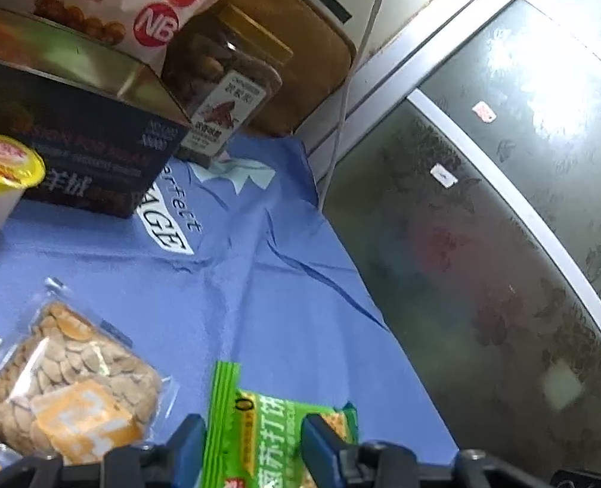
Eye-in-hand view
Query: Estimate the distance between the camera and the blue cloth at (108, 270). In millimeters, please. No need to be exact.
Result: About 250 millimeters.
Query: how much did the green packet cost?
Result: Can't tell the price from the photo.
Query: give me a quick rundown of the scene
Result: A surface covered in blue cloth holds several packaged snacks, a dark box and a jar. Glossy dark panels with pale metal strips are on the right. Dark gripper fingers show at the bottom edge.
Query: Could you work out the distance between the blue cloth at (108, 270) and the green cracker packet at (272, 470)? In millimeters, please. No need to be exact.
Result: About 169 millimeters.
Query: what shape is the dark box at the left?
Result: It's rectangular, with straight edges.
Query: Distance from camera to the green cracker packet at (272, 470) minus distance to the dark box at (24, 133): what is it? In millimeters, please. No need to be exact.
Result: About -79 millimeters.
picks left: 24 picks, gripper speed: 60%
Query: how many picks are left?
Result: 24 picks
